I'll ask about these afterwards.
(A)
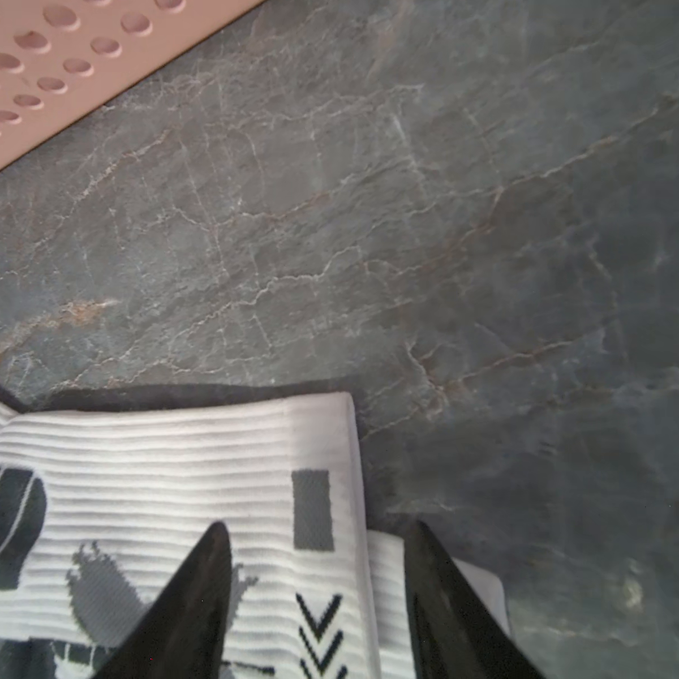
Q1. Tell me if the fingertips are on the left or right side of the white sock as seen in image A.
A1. right

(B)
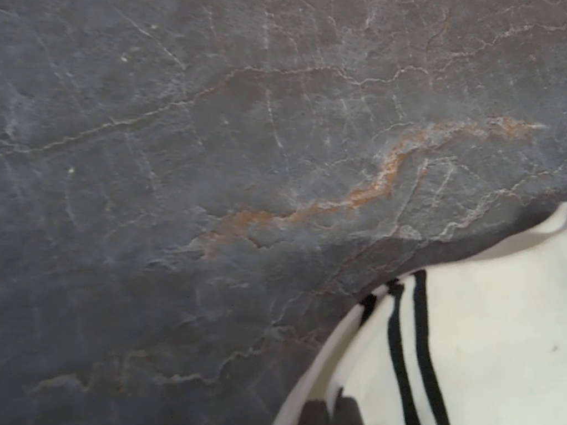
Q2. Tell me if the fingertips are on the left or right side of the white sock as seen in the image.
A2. left

